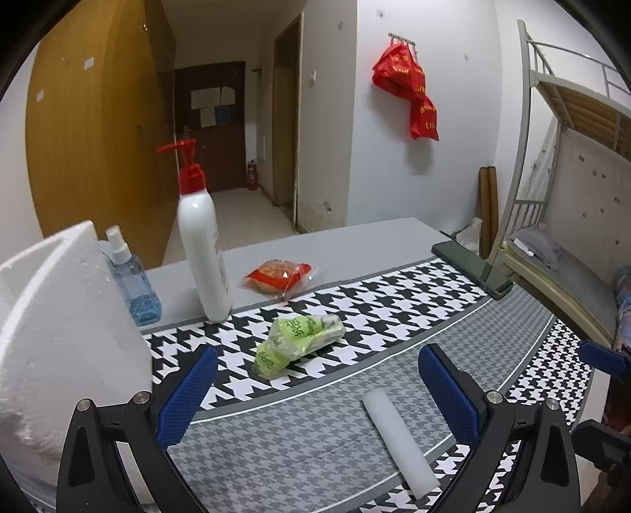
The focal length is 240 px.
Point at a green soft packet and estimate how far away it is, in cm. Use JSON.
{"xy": [298, 345], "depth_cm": 20.7}
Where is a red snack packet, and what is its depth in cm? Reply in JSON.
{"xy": [278, 276], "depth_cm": 30.9}
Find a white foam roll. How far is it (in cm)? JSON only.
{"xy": [400, 444], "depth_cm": 15.0}
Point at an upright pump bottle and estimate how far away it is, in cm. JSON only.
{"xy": [201, 245], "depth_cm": 21.4}
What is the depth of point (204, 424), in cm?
16.6
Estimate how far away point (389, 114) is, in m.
1.104
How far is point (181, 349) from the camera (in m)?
0.231
